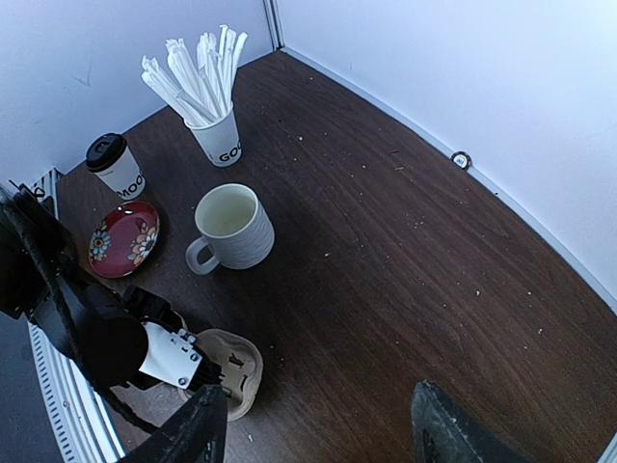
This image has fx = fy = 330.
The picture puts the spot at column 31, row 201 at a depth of 17.1 cm.
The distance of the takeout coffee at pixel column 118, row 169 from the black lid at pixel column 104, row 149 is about 4.5 cm.
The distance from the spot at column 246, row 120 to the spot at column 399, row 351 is 53.2 cm.
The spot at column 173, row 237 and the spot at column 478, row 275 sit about 48.3 cm from each other.
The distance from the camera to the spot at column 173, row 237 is 51.5 cm.
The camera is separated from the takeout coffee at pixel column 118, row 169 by 50.3 cm.
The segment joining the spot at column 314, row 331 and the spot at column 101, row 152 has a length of 46.2 cm.
